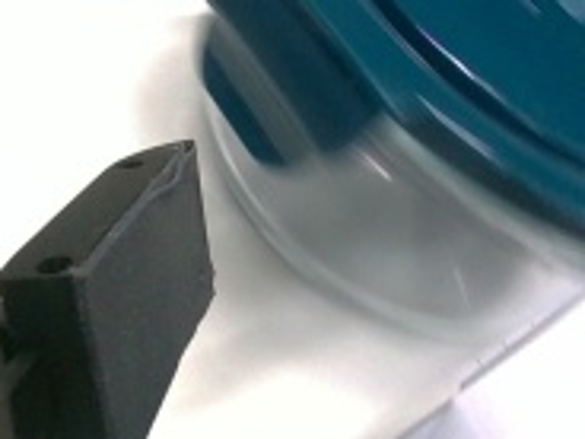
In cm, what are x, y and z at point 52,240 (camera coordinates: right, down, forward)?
(-2.7, 0.2, 8.4)

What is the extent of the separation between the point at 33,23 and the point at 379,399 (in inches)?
12.44

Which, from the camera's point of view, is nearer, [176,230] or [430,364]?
[176,230]

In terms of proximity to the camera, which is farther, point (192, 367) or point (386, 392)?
point (386, 392)

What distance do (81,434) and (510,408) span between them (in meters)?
0.44

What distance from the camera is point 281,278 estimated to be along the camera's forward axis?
1.393 ft

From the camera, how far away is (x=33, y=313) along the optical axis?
0.08 metres

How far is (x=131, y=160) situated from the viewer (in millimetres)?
105

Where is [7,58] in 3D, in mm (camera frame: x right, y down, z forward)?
(-164, -95, 431)

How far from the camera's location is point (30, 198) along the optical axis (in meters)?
0.38

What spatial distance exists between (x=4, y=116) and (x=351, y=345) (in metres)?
0.23

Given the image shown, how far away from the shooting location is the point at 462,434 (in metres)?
0.44

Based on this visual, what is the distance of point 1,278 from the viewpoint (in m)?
0.08

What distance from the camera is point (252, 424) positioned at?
36.0cm

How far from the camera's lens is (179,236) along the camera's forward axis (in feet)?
0.34

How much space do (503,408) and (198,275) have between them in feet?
1.34

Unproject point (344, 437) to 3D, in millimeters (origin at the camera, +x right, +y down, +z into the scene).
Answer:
(30, 119, 379)

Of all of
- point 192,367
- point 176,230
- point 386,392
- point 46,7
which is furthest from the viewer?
point 46,7

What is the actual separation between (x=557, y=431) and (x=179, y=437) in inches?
11.20

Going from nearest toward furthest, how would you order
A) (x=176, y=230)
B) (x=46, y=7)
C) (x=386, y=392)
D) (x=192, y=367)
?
(x=176, y=230) < (x=192, y=367) < (x=386, y=392) < (x=46, y=7)

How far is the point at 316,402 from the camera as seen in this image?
0.38 metres

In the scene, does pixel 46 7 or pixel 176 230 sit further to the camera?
pixel 46 7

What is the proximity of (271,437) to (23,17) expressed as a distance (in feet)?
0.98
